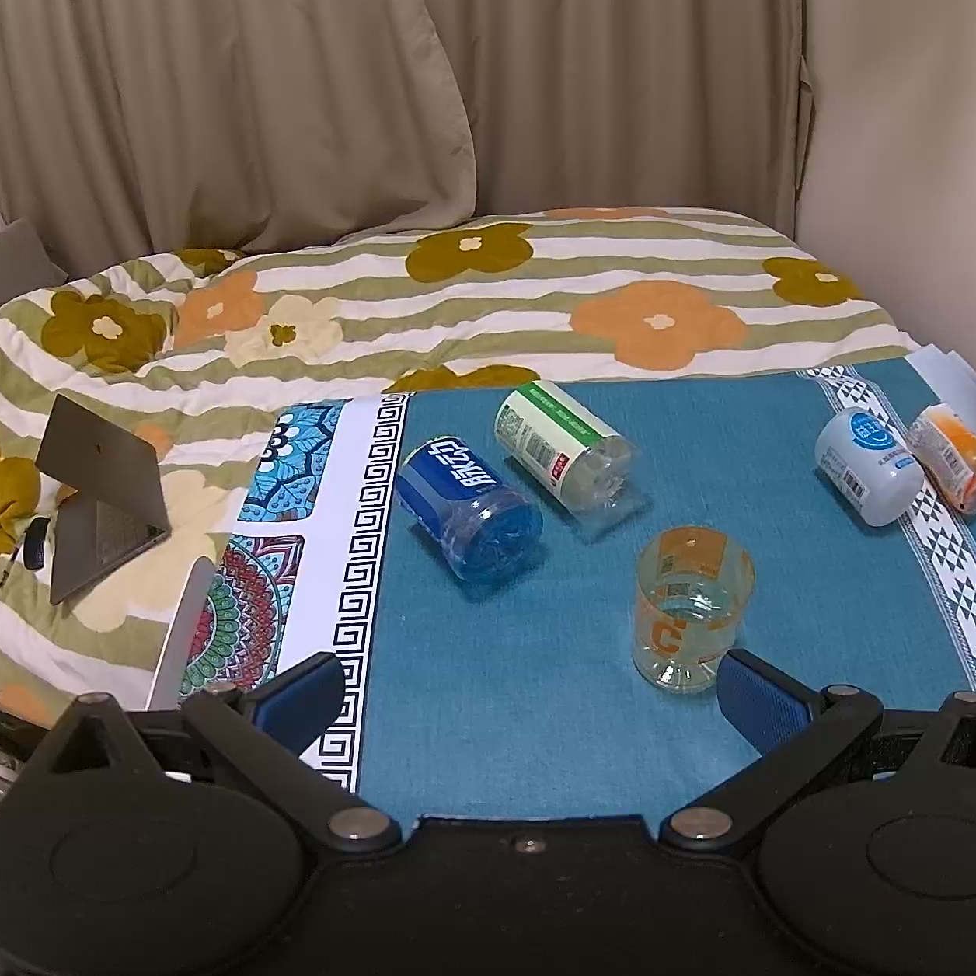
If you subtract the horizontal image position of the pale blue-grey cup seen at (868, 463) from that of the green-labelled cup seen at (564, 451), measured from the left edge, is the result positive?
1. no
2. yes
1
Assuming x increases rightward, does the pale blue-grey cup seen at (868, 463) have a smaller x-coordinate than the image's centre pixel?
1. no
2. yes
1
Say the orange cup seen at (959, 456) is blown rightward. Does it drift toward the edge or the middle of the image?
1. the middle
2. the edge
2
